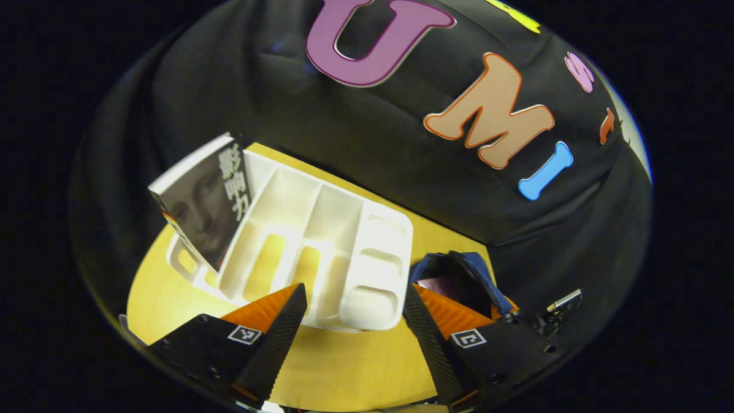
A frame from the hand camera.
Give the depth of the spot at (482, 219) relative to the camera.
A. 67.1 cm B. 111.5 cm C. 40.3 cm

A

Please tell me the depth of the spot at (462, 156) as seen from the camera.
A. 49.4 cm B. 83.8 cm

A

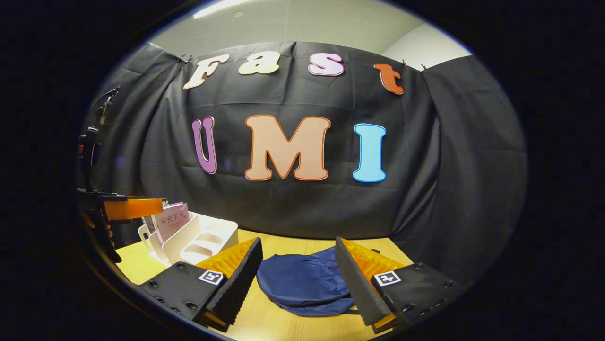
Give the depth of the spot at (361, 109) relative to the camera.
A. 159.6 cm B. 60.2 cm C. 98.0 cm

B

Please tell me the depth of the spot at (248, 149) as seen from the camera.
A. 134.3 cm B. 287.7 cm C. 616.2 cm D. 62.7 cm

D

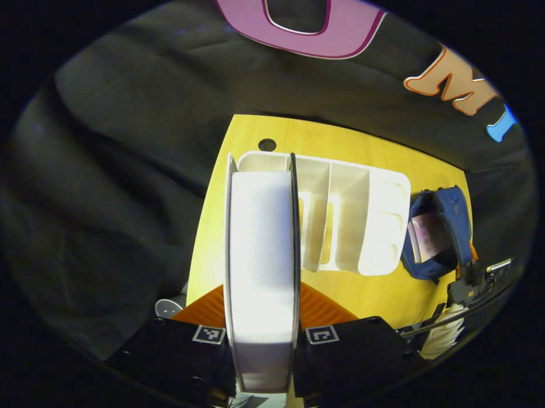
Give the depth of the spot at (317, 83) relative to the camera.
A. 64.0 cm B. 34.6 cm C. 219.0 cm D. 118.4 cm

B

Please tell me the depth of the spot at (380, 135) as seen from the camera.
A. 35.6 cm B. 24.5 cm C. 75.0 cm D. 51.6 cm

D

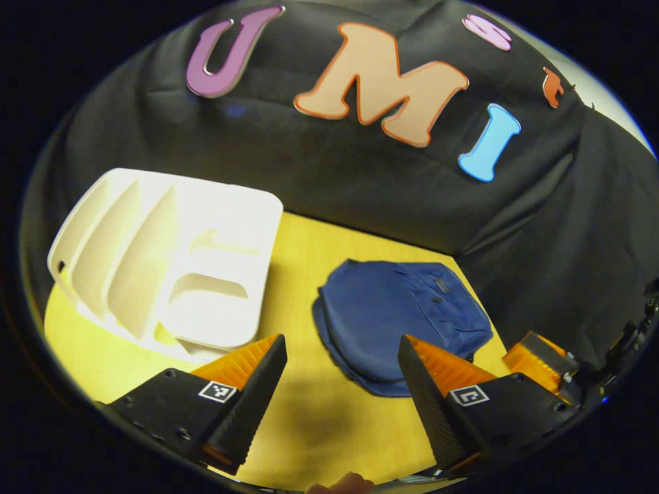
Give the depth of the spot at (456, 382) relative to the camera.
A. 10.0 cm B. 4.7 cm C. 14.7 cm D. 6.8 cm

D

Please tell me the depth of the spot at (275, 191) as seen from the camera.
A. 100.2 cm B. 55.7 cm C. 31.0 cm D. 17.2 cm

B

